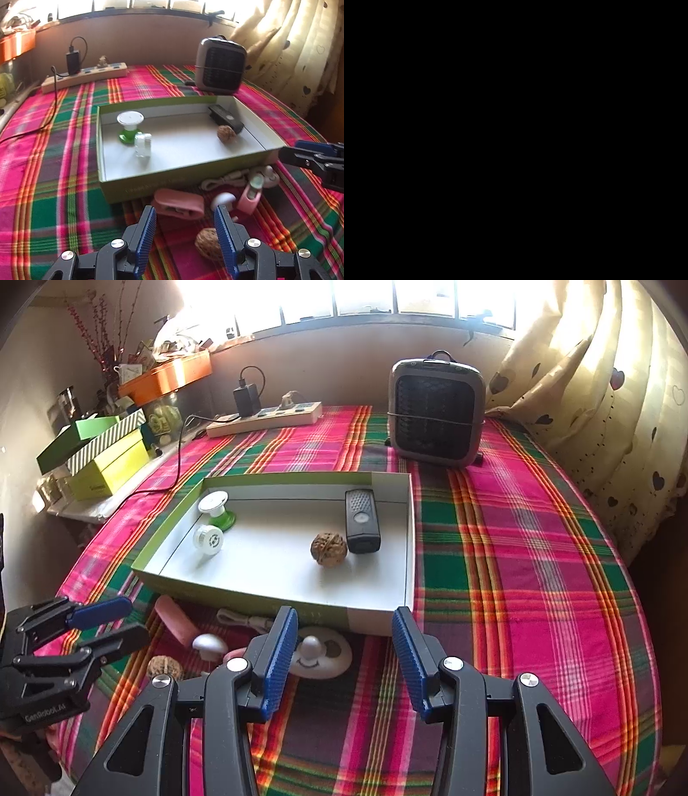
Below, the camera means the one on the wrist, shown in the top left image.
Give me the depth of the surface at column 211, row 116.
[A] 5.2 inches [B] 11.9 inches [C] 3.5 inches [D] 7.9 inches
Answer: [B]
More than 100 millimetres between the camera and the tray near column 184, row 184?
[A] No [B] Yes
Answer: [B]
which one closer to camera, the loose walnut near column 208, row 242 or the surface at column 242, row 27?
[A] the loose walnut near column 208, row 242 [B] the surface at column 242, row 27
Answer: [A]
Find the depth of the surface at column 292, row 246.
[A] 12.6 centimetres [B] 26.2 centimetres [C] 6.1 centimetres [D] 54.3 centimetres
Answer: [A]
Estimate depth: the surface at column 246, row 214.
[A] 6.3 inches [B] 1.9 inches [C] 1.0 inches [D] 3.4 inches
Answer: [A]
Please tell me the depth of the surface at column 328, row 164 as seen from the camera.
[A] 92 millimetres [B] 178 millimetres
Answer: [A]
